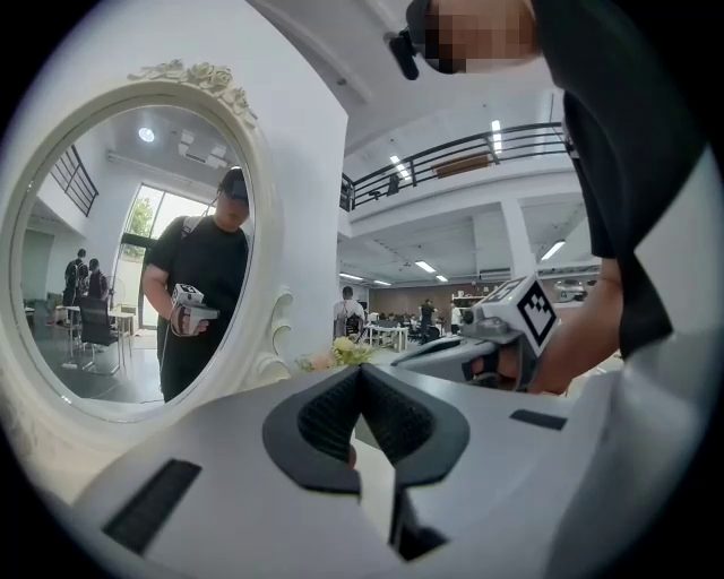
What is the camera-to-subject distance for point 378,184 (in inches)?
117.17

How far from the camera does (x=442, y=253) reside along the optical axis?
3.514 metres

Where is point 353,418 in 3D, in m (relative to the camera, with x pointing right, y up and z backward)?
(-0.005, -0.083, -0.092)

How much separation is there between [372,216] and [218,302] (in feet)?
8.730

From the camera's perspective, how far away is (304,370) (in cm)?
34.7

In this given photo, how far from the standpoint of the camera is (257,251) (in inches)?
10.82

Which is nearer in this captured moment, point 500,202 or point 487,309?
point 487,309

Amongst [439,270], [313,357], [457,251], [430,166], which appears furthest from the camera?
[439,270]

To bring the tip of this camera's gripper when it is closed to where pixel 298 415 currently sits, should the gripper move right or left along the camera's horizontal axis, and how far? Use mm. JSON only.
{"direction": "left", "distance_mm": 33}

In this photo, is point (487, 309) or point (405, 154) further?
point (405, 154)

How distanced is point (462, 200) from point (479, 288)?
3.204m

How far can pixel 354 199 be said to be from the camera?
9.706 feet

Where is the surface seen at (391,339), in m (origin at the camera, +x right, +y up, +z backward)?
(0.896, -1.519, -4.794)

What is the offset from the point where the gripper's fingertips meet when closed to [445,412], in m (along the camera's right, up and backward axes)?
(0.025, 0.005, 0.056)

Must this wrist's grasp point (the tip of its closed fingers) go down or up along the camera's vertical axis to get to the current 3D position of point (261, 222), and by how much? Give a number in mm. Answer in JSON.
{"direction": "up", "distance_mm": 175}

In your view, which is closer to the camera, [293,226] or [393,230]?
[293,226]

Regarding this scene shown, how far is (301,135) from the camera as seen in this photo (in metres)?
0.375

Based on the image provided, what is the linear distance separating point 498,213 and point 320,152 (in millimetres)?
2314

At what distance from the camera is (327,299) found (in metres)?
0.456

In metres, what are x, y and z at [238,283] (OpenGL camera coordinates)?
(-0.214, 0.008, -0.260)

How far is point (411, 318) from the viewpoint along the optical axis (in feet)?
15.339

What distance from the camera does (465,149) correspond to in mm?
1869

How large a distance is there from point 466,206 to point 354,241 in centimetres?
186.6

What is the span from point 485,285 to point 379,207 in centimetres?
359.4

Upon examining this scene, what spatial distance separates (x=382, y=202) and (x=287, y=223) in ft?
7.969

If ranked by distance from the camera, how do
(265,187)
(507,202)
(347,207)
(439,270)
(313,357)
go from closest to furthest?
(265,187) → (313,357) → (507,202) → (347,207) → (439,270)

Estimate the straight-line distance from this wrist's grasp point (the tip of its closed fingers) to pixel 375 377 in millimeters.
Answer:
21
